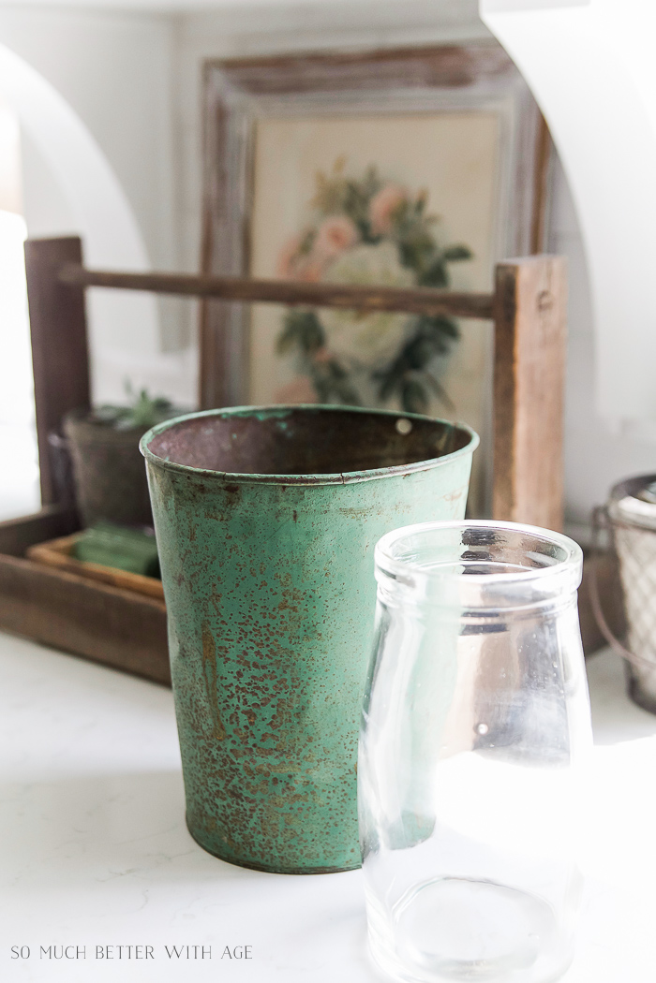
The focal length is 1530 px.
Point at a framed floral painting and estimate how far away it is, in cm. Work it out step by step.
Pixel: (366, 221)
Opposite edges: (323, 402), (410, 52)
Size in the image = √((410 − 323)² + (402 − 52)²) = 361 px
Actual size ≈ 31.7 cm
Distance from the camera = focal length × actual size / size in the image = 1530 × 31.7 / 361 = 134.4 cm
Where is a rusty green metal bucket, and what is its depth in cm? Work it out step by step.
Pixel: (282, 607)
Opposite edges: (251, 866), (310, 406)
Size in the image = √((310 − 251)² + (866 − 406)²) = 464 px
Actual size ≈ 27.6 cm
Distance from the camera = focal length × actual size / size in the image = 1530 × 27.6 / 464 = 91.0 cm
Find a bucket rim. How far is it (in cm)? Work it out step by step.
Pixel: (304, 479)
Opposite edges: (139, 447), (478, 445)
Size in the image = √((478 − 139)² + (447 − 445)²) = 339 px
Actual size ≈ 19.6 cm
Distance from the camera = focal length × actual size / size in the image = 1530 × 19.6 / 339 = 88.5 cm
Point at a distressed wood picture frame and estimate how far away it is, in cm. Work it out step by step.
Pixel: (361, 102)
Opposite edges: (203, 263), (526, 91)
Size in the image = √((526 − 203)² + (263 − 91)²) = 366 px
Actual size ≈ 32.1 cm
Distance from the camera = focal length × actual size / size in the image = 1530 × 32.1 / 366 = 134.2 cm
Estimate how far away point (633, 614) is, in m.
1.092
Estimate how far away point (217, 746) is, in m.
0.924
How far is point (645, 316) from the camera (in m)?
1.158
